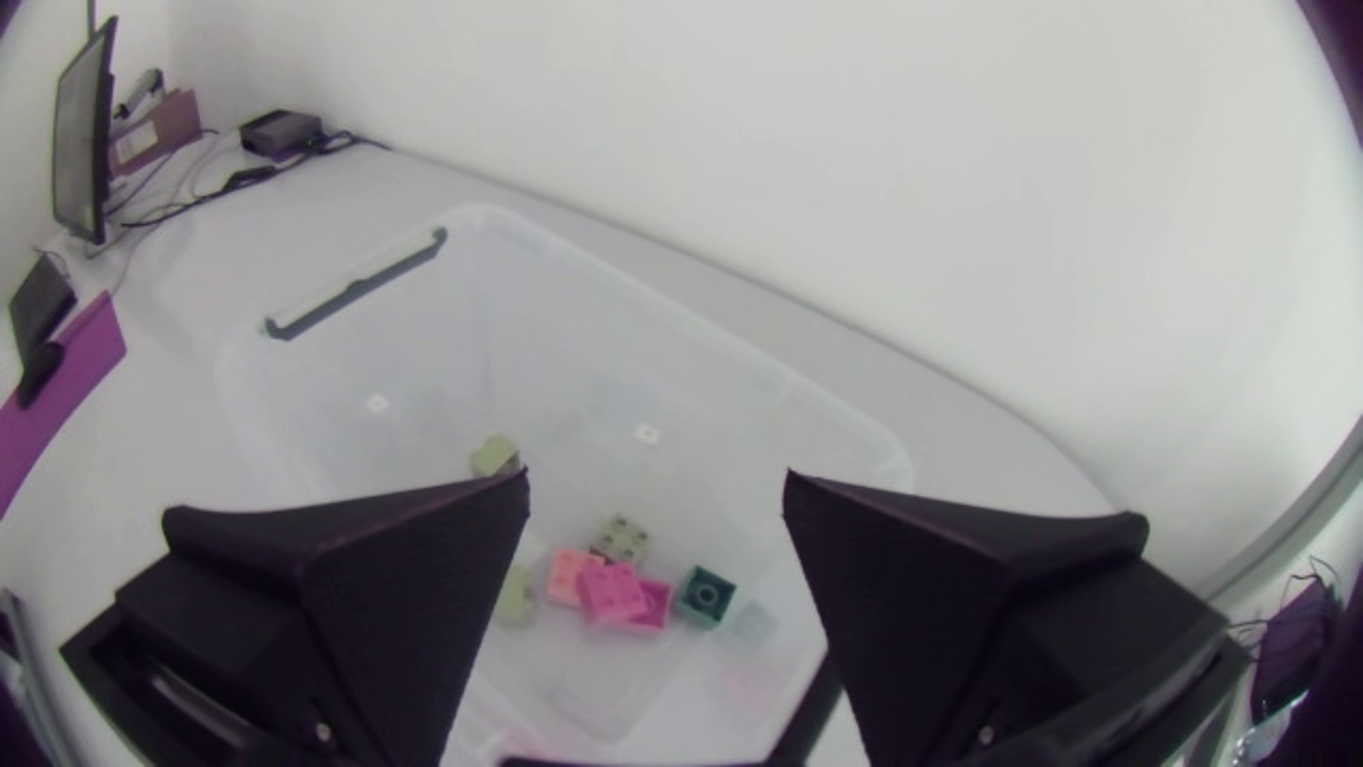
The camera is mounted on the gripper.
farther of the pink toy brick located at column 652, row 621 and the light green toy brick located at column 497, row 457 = The light green toy brick
